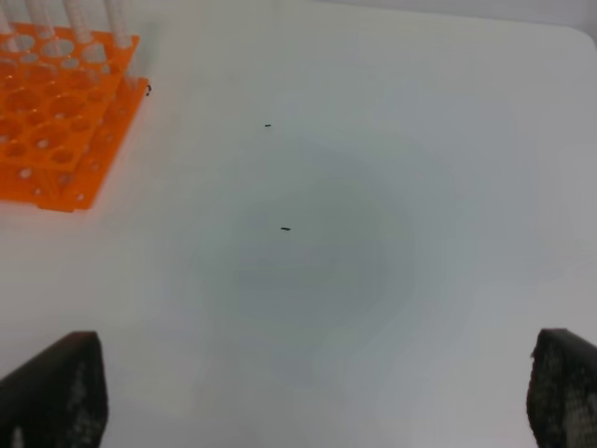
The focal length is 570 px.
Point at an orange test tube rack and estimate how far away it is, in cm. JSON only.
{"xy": [69, 105], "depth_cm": 47.1}
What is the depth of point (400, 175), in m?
0.500
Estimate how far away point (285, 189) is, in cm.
48.6
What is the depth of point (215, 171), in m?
0.496
